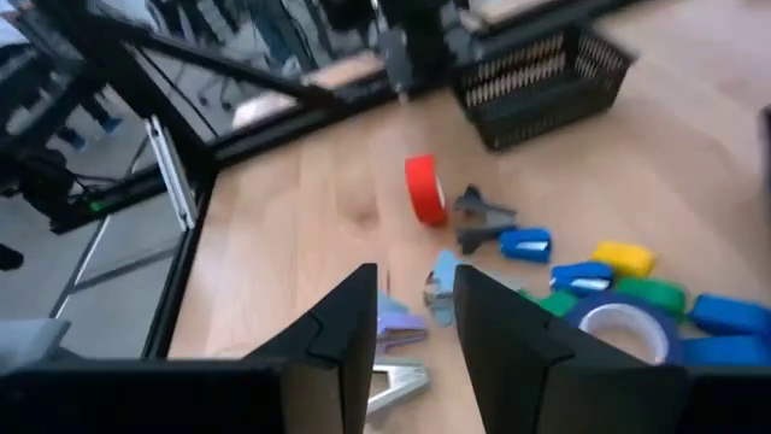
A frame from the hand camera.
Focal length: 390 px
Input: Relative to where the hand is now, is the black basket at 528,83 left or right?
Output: Right.
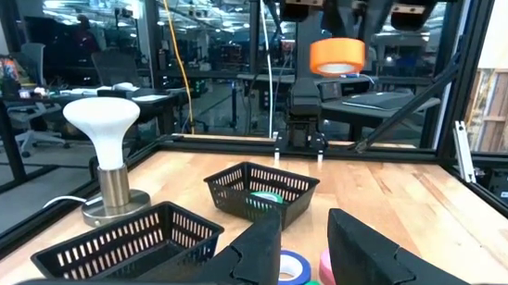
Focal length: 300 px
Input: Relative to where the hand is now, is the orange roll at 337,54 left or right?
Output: Right.
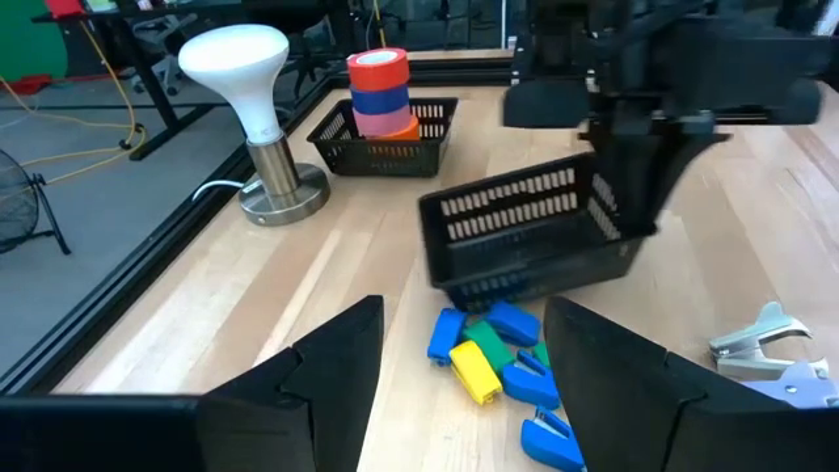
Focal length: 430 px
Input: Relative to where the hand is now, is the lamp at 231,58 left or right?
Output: Left.
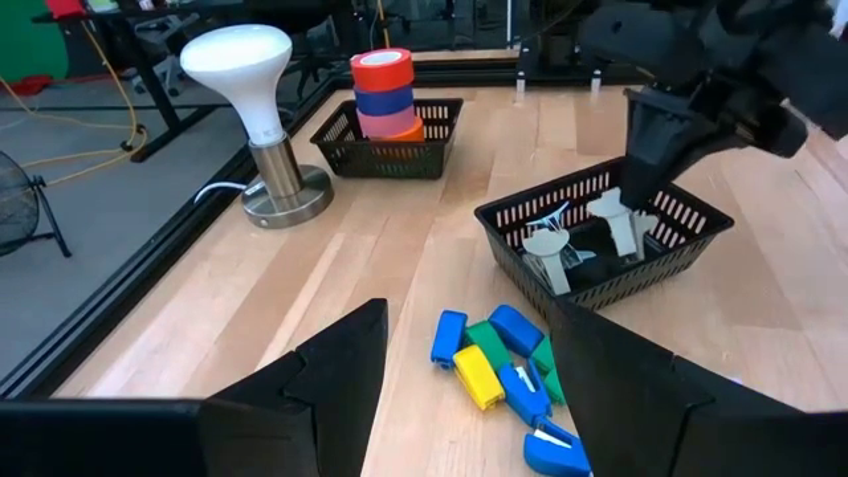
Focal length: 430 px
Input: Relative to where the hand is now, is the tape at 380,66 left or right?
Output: Left.
